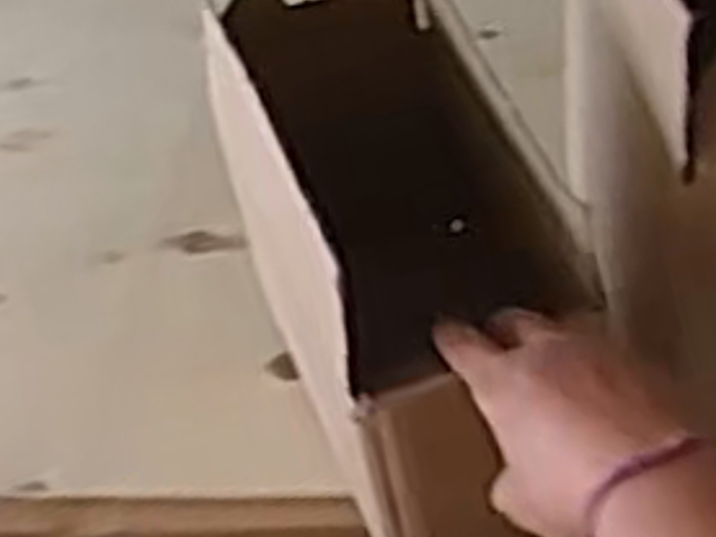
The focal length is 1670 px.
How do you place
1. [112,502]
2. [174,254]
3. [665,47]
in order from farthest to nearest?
[174,254], [112,502], [665,47]

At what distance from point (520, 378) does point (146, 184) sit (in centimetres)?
43.3

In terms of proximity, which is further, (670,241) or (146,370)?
(146,370)

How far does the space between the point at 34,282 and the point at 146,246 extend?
0.060 meters

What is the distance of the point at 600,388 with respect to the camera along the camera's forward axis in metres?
0.540

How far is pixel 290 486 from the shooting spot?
30.74 inches

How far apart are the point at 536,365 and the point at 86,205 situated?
0.441m

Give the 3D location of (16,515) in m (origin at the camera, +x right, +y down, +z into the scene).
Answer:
(-0.155, 0.113, 0.797)

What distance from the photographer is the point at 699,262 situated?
68.5 centimetres

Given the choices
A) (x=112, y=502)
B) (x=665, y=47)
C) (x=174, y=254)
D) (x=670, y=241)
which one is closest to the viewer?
(x=665, y=47)

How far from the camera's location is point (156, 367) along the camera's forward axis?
843 mm

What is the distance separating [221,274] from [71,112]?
7.70 inches

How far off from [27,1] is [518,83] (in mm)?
352

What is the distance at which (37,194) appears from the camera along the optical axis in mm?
961

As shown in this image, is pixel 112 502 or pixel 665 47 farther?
pixel 112 502

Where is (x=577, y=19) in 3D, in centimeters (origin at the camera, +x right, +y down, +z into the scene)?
(10.3, -11.8, 78.1)

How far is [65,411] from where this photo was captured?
32.81 inches

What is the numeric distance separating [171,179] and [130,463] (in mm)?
201

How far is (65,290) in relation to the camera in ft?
2.938

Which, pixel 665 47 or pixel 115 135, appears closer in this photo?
pixel 665 47

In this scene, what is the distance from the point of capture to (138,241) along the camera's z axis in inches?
35.96

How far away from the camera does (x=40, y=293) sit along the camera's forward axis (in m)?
0.899

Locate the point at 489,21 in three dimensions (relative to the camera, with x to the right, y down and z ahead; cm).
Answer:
(7.9, -14.9, 100.5)
